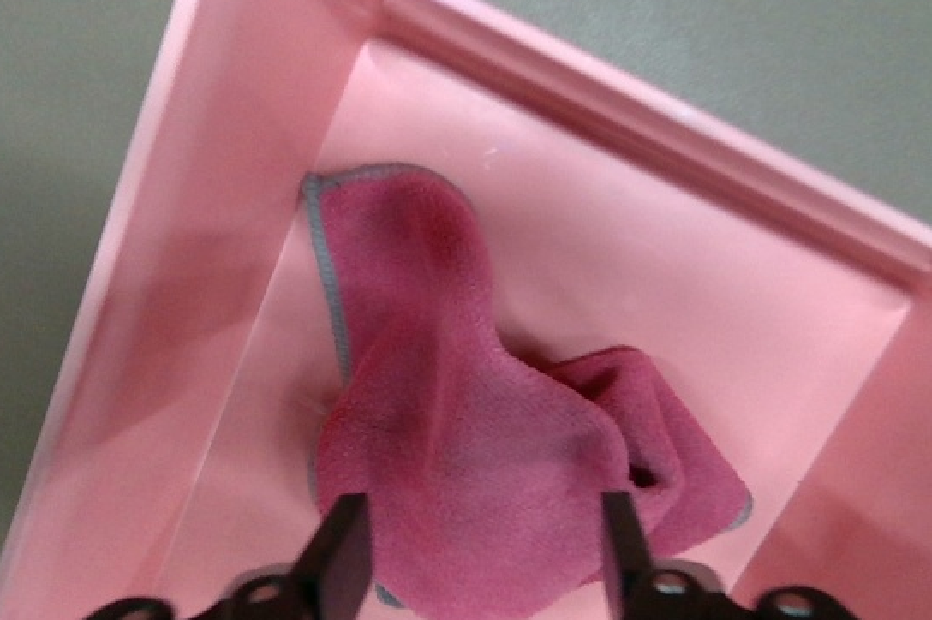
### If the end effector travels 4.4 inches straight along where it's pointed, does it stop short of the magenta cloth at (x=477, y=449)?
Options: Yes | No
No

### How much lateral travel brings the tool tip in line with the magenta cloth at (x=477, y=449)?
0.2 inches to the left

